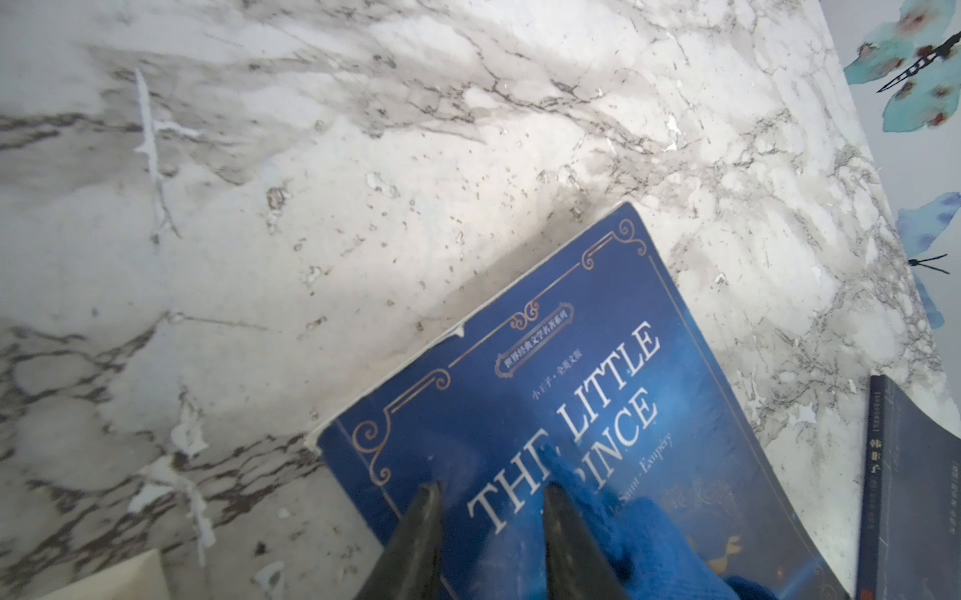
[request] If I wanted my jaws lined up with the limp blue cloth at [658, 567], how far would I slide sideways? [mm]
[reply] Right by 53 mm.
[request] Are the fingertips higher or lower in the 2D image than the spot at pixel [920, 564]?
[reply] Higher.
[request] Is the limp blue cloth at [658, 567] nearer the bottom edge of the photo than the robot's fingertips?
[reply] Yes.
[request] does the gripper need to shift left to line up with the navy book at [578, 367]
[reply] No.
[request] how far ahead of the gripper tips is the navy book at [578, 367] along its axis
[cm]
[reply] 3.3 cm.
